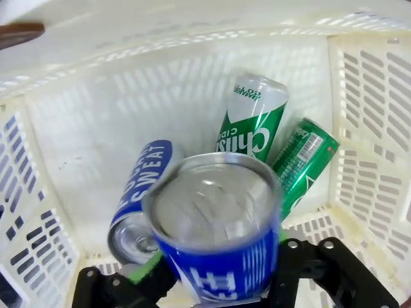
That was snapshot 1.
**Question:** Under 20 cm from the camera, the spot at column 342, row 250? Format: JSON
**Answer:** {"answer": true}

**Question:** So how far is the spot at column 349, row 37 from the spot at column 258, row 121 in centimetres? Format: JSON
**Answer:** {"answer_cm": 14.1}

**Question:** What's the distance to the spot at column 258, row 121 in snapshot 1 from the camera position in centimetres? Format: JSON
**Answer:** {"answer_cm": 19.7}

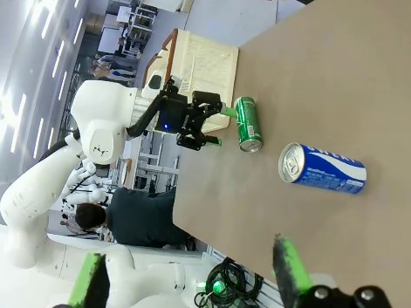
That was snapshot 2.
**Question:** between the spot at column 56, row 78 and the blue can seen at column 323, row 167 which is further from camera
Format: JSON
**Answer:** {"answer": "spot at column 56, row 78"}

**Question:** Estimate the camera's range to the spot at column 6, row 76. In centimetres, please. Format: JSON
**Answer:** {"answer_cm": 320.0}

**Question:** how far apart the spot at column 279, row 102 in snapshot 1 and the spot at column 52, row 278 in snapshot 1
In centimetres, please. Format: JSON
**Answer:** {"answer_cm": 30.0}

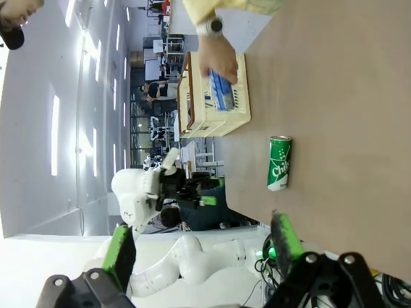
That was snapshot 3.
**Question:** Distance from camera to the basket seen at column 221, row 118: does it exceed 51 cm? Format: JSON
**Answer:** {"answer": true}

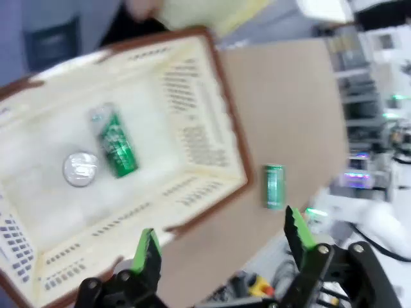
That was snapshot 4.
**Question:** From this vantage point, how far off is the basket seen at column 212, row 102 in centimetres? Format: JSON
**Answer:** {"answer_cm": 34.9}

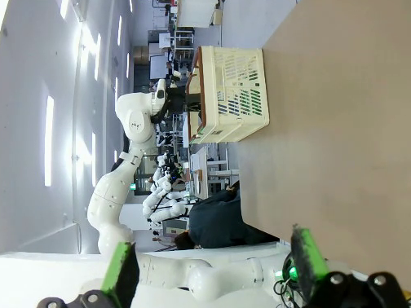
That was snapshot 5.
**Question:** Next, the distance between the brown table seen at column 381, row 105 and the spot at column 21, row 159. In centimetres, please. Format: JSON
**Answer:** {"answer_cm": 287.9}

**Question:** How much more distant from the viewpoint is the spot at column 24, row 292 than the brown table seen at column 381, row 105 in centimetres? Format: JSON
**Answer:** {"answer_cm": 126.1}

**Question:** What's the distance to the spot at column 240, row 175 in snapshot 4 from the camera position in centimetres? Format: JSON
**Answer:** {"answer_cm": 36.4}

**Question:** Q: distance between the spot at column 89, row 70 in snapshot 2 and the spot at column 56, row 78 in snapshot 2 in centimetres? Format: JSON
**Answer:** {"answer_cm": 57.4}

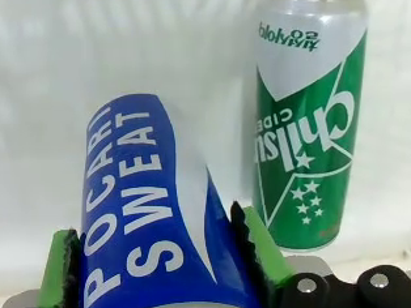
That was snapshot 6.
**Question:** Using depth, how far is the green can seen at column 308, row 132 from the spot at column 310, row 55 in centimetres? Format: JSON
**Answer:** {"answer_cm": 3.7}

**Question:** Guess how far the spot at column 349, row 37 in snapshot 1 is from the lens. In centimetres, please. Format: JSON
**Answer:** {"answer_cm": 18.6}

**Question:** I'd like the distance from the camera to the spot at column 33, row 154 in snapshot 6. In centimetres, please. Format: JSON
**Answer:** {"answer_cm": 25.3}

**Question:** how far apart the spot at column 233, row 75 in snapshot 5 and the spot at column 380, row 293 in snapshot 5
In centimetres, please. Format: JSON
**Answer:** {"answer_cm": 82.6}

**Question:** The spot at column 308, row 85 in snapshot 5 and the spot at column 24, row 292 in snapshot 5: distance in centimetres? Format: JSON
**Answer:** {"answer_cm": 216.6}

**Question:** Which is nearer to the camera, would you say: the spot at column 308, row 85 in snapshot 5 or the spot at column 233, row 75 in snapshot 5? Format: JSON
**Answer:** {"answer": "spot at column 308, row 85 in snapshot 5"}

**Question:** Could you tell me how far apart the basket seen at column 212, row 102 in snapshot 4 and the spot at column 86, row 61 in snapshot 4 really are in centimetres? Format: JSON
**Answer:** {"answer_cm": 19.4}

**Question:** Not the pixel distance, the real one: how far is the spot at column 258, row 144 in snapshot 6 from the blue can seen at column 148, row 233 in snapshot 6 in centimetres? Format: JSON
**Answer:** {"answer_cm": 12.8}

